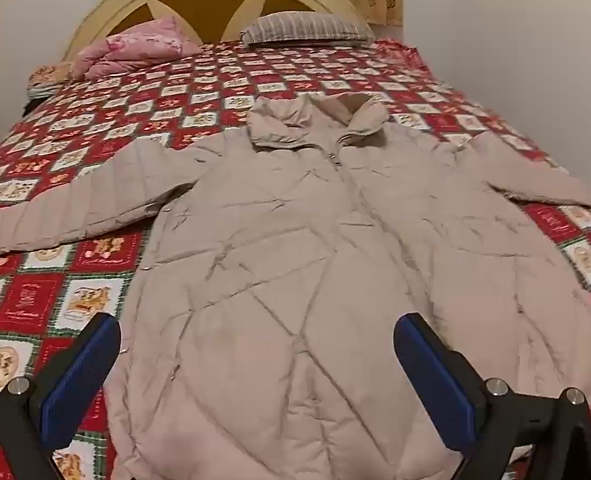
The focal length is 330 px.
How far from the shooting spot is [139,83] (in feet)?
3.032

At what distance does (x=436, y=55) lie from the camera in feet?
5.491

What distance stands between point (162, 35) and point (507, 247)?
146.1 centimetres

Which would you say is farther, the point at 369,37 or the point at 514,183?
the point at 369,37

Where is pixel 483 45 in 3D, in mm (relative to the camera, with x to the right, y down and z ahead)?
(1056, -1001, 1333)

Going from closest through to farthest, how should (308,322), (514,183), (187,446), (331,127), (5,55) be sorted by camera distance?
(187,446)
(308,322)
(514,183)
(331,127)
(5,55)

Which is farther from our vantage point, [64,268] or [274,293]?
[64,268]

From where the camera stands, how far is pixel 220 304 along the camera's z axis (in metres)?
0.259

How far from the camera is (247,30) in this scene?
49.71 inches

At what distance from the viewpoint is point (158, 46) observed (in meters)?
1.090

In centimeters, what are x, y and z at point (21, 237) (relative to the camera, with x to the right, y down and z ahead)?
(-38.9, 0.4, 35.3)

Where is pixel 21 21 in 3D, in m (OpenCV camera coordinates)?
(-1.519, -1.238, 1.059)

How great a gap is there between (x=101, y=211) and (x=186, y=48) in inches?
44.70

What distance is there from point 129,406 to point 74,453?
0.077 m

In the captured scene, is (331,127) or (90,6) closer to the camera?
(331,127)

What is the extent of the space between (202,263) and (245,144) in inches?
10.66

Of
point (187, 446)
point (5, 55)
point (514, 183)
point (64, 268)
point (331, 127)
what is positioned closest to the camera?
point (187, 446)

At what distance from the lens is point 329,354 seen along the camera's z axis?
22.2 centimetres

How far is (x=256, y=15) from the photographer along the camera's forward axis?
4.586 ft

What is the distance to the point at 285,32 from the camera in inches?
48.70

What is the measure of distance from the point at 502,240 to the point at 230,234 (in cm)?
30.1

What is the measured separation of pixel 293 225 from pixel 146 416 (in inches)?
8.89

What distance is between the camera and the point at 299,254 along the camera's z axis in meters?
0.292
